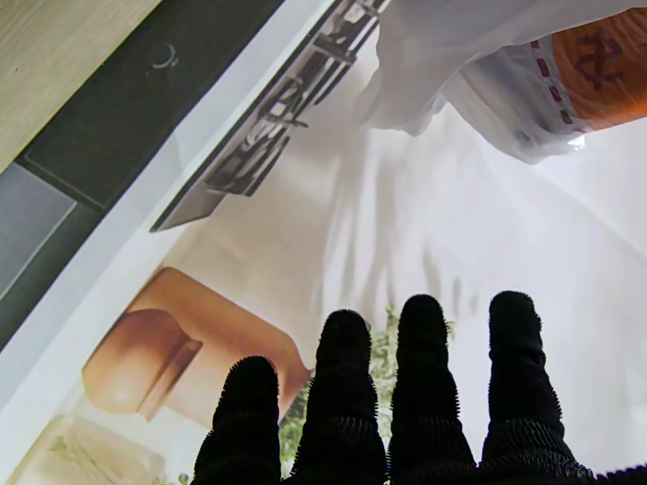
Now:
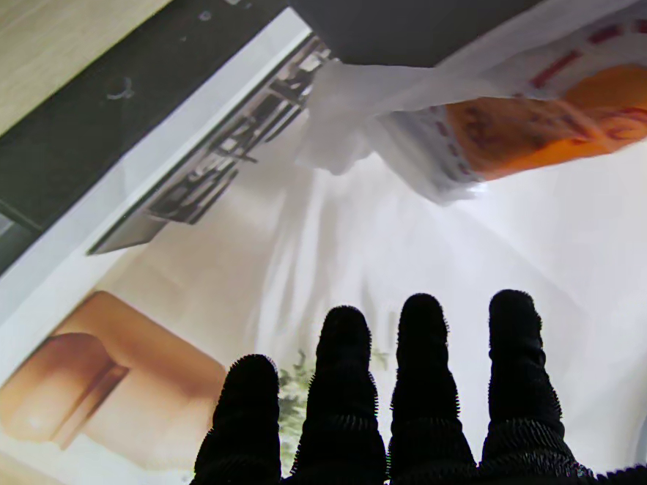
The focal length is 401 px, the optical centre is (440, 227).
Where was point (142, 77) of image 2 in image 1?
[185, 42]
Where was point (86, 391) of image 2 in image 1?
[164, 365]
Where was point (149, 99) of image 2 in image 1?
[194, 66]
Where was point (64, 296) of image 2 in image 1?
[134, 273]
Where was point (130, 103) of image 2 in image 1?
[176, 72]
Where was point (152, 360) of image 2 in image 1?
[223, 334]
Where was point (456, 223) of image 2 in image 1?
[520, 182]
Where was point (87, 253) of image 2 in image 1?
[151, 229]
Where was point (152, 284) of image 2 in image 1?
[215, 259]
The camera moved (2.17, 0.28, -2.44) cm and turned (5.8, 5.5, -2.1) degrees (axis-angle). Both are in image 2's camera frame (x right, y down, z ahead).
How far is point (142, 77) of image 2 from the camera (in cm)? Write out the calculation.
In image 1: (185, 42)
Lens distortion: small
Corrected for the turn = (185, 42) rotated by (-5.8, -5.5, 2.1) degrees = (147, 69)
Shift in y = 69 - 77 = -8 px, too small to triangulate
Depth ≈ 33.2 cm
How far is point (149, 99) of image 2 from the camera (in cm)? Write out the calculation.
In image 1: (194, 66)
Lens distortion: small
Corrected for the turn = (194, 66) rotated by (-5.8, -5.5, 2.1) degrees = (154, 93)
Shift in y = 93 - 99 = -6 px, too small to triangulate
Depth ≈ 33.0 cm
